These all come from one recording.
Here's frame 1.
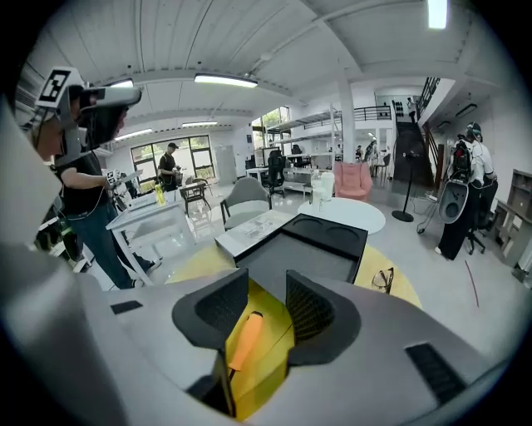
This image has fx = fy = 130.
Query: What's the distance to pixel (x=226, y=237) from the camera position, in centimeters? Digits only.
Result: 38.6
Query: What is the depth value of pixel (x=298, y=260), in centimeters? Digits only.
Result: 23.7
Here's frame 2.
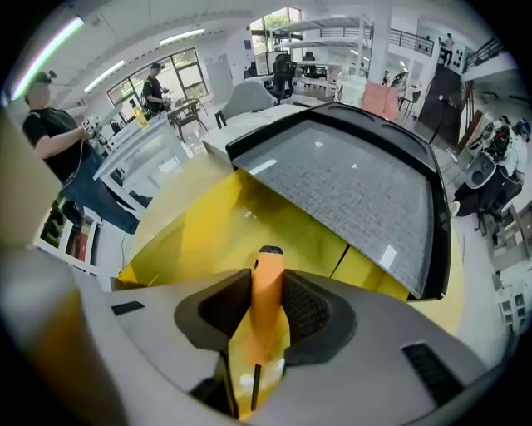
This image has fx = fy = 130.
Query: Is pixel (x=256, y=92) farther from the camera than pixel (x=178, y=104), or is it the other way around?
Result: pixel (x=178, y=104)
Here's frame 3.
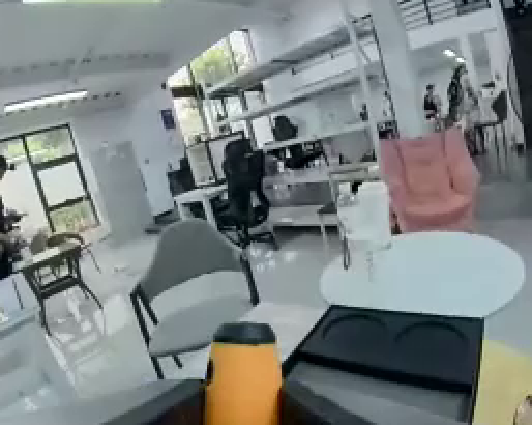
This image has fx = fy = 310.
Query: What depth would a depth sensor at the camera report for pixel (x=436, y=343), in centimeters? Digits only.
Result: 30.9
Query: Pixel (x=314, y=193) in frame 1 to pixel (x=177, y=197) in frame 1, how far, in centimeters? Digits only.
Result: 105.0
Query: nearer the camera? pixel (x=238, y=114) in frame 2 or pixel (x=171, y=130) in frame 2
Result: pixel (x=171, y=130) in frame 2
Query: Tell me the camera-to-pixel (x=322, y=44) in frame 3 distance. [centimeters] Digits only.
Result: 280.3
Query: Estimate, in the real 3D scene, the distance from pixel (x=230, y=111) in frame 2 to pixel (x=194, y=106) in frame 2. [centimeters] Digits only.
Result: 175.9
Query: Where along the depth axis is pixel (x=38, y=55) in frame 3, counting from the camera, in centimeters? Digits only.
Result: 314.1
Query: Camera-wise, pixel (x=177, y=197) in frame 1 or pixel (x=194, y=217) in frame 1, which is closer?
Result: pixel (x=177, y=197) in frame 1
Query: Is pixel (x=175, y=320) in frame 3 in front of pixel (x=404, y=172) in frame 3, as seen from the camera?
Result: Yep
